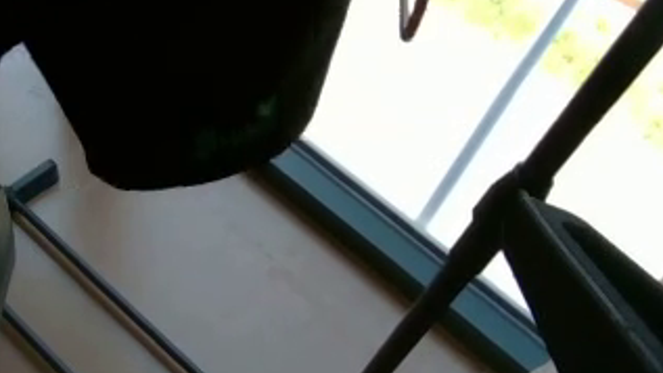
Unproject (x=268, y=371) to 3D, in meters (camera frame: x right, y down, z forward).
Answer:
(-0.108, 0.320, 1.154)

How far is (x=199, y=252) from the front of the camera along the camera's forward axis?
1.26 meters

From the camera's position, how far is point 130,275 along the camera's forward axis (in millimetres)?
1199

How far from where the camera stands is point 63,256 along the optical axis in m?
1.18

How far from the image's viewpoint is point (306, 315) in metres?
1.24

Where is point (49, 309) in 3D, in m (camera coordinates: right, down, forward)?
(-0.494, 0.213, 1.117)

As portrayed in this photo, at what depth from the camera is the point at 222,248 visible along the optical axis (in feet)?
4.21

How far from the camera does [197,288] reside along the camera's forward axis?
121.9 cm

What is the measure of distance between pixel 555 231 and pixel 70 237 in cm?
119.0

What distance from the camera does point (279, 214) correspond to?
4.486 ft

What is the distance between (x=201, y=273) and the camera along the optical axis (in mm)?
1240

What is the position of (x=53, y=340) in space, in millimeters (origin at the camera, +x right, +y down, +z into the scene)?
(-474, 261, 1085)

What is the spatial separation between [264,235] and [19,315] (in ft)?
1.59

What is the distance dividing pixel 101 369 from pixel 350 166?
0.66 m

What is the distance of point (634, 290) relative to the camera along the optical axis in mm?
136

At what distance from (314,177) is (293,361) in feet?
1.34

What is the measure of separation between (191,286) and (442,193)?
1.798ft

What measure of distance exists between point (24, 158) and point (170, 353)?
51.7 centimetres
